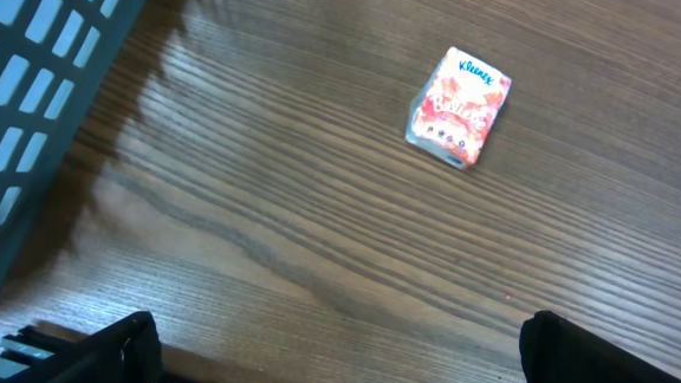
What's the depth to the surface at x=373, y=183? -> 0.299 m
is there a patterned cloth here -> No
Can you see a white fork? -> No
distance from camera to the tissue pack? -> 0.277 m
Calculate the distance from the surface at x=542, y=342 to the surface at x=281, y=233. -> 0.225 m
